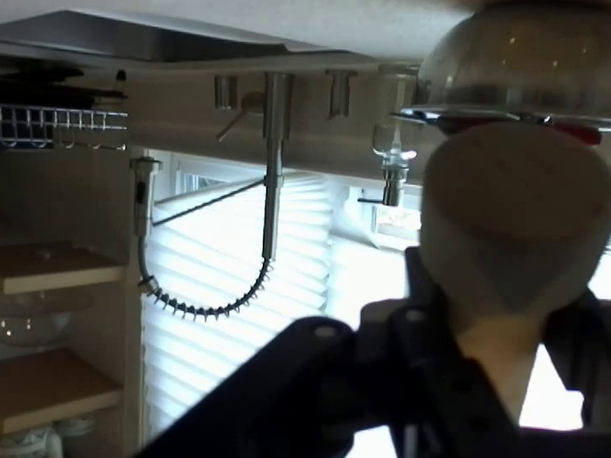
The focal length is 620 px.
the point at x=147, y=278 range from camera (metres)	1.139
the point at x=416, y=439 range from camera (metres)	0.104
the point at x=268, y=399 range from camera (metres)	0.099
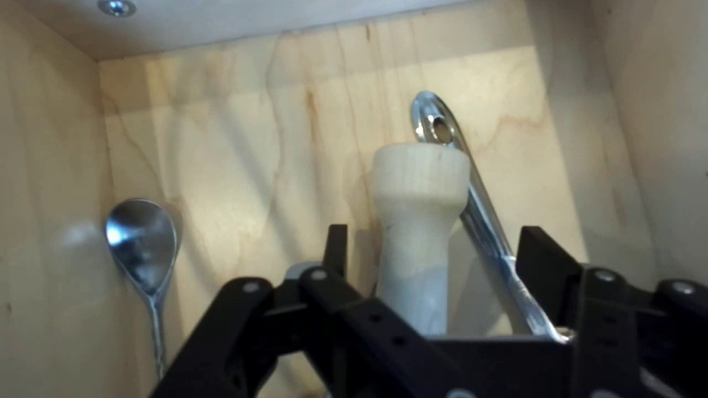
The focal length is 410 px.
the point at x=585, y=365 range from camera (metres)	0.077
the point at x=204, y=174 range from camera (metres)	0.192
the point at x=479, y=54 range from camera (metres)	0.200
